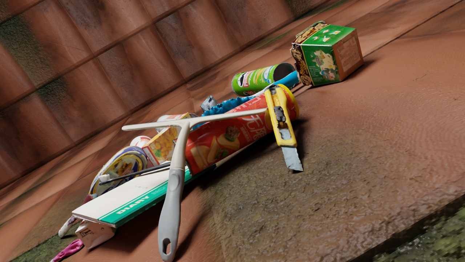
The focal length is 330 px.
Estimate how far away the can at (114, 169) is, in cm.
69.9
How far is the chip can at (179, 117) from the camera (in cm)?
93.1
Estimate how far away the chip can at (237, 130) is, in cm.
57.0
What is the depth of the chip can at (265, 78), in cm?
90.2
